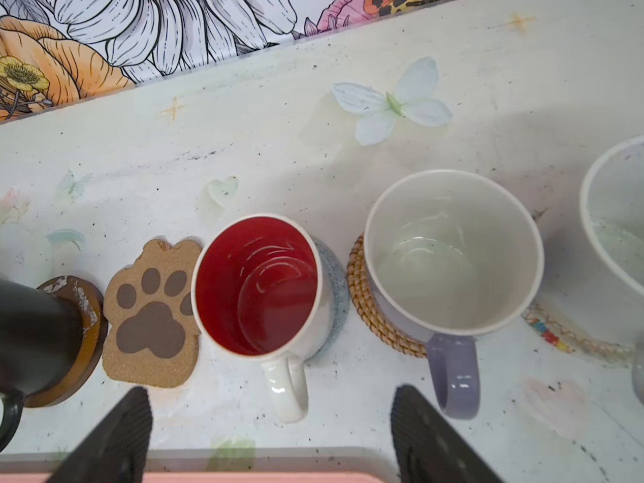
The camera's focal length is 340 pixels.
If the jaws kept going straight ahead, would they pass within 5 cm of the woven tan coaster @ (359, 304)? (yes/no)
no
whats the distance gripper tips -> the red-inside cup @ (256, 283)
Around 18.9 cm, I'd say.
What forward distance along the tool axis separates the fingertips from the woven tan coaster @ (359, 304)?
14.4 cm more.
Give the horizontal offset in the image from the fingertips to the lavender cup @ (453, 252).
13.3 cm right, roughly.
If the end effector travels 20 cm straight along where it's pointed, does it stop short of the lavender cup @ (453, 252)? (yes/no)
no
